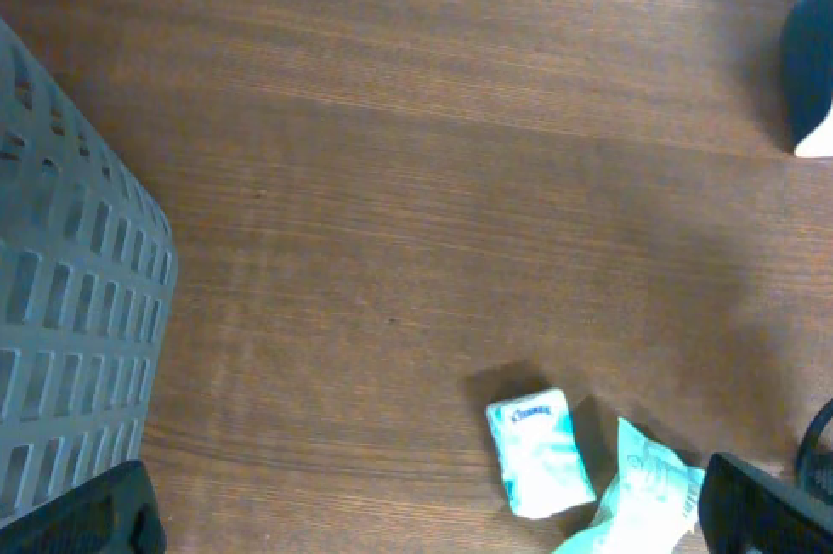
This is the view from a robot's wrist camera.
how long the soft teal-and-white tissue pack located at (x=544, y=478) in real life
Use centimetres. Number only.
7.5
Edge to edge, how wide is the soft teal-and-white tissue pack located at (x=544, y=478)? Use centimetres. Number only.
4.9
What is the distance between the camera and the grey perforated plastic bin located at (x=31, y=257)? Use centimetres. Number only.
21.4
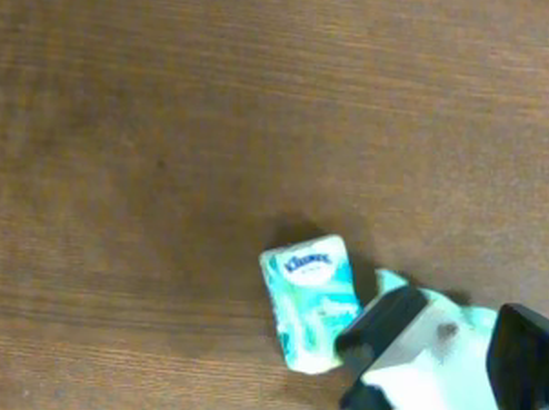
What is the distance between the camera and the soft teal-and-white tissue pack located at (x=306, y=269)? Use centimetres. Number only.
36.1
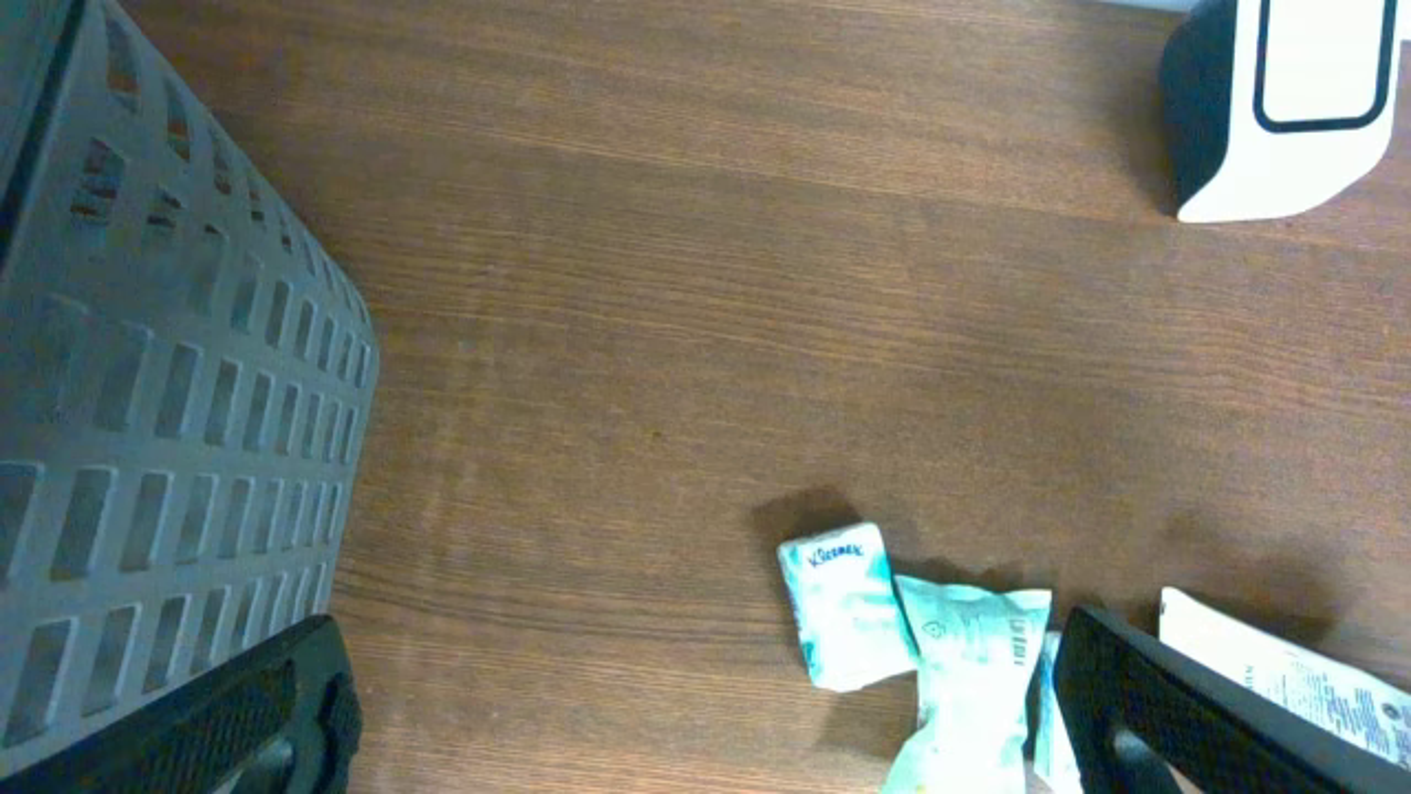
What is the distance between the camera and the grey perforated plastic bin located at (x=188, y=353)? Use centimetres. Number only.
21.4
